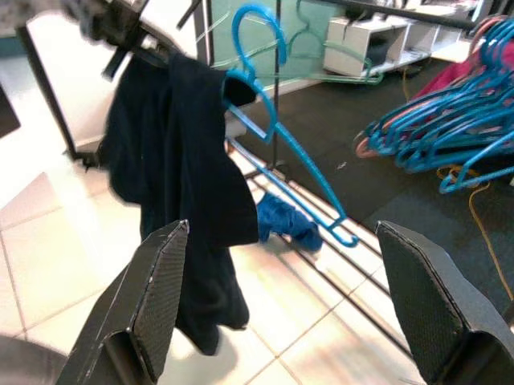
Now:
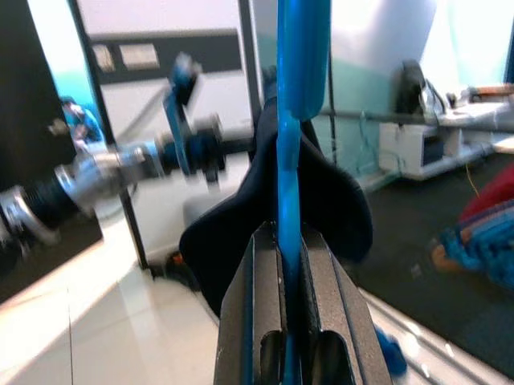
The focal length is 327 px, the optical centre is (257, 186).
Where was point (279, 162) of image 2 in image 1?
moved
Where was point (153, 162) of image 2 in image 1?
moved
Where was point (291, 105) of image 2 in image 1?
moved
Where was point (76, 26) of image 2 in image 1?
out of view
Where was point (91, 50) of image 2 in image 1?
out of view
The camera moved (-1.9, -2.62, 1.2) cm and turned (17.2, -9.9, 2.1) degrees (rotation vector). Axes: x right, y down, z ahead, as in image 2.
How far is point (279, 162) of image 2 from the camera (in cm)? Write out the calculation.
In image 1: it moved, so can't triangulate
Estimated depth: about 9.5 cm
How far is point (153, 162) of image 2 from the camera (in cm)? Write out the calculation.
In image 1: it moved, so can't triangulate
Estimated depth: about 43.2 cm
